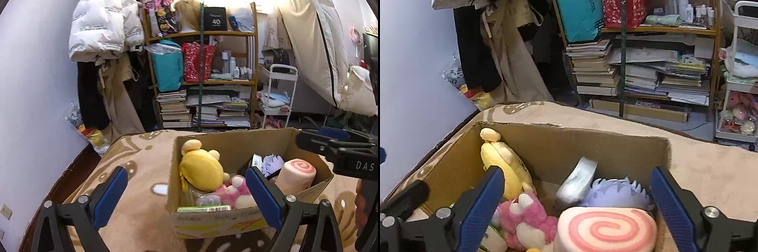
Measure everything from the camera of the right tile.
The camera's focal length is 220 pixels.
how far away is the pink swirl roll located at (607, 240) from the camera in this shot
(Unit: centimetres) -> 12.7 centimetres
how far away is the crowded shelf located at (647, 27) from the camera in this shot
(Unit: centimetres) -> 76.3 centimetres
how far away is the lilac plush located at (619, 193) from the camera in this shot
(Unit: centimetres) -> 19.9 centimetres
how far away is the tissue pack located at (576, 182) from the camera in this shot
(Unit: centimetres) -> 21.7 centimetres
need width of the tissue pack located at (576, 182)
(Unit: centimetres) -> 2.6 centimetres
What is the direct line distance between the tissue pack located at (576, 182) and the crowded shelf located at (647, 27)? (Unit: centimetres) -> 73.0 centimetres
